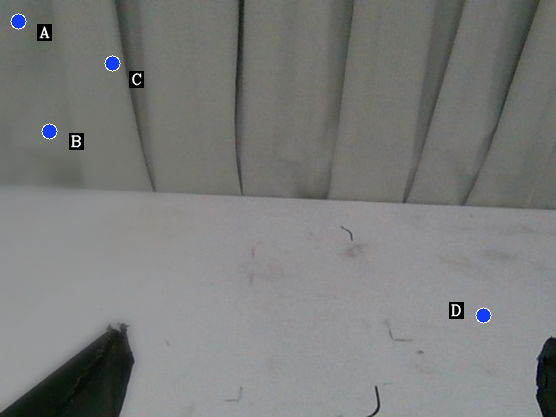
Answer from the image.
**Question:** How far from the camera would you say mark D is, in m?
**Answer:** 0.505 metres.

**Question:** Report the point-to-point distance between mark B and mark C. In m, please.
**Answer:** 0.149 metres.

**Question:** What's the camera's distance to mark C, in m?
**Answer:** 0.592 metres.

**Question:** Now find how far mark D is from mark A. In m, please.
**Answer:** 0.609 metres.

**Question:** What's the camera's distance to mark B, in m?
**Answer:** 0.667 metres.

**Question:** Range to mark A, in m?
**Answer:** 0.584 metres.

